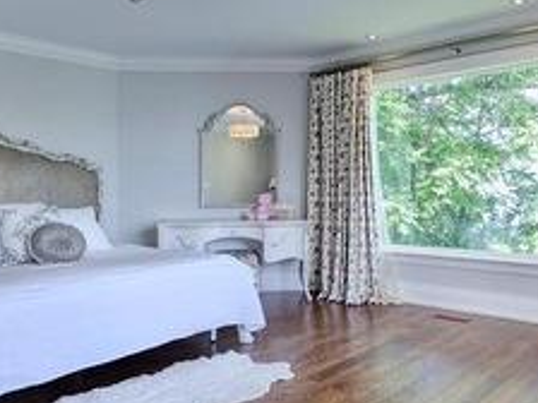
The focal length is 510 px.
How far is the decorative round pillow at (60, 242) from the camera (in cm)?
336.9
